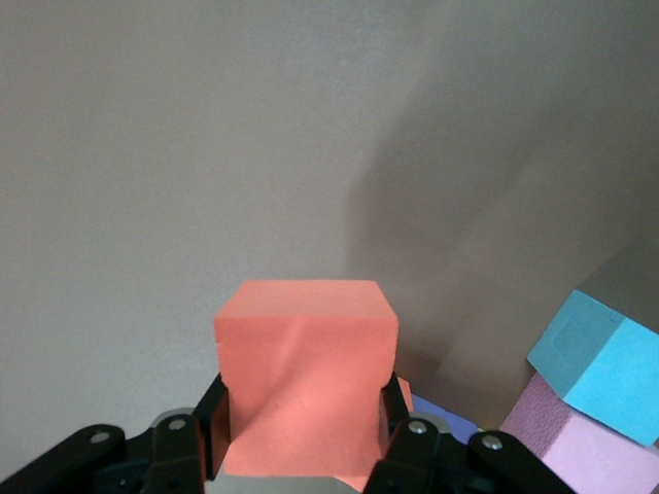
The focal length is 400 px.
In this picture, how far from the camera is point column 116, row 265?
30.7 cm
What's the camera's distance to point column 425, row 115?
26.6 cm
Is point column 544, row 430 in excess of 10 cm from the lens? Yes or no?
Yes
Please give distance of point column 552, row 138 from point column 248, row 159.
20.6 cm
